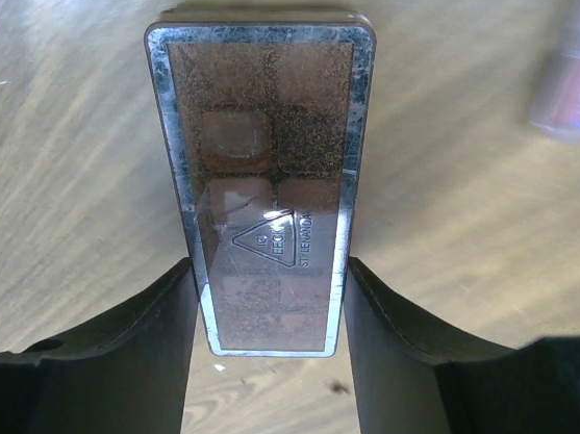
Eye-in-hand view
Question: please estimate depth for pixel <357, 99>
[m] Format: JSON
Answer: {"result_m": 0.099}

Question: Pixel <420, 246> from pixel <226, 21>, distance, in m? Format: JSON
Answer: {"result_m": 0.105}

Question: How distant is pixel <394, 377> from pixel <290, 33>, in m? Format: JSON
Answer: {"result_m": 0.075}

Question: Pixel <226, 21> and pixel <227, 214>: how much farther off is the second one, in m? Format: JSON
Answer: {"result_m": 0.030}

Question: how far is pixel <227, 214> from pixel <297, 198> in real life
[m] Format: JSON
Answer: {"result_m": 0.021}

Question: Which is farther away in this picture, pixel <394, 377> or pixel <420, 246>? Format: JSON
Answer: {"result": "pixel <420, 246>"}

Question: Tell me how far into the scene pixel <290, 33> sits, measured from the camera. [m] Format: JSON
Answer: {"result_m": 0.090}

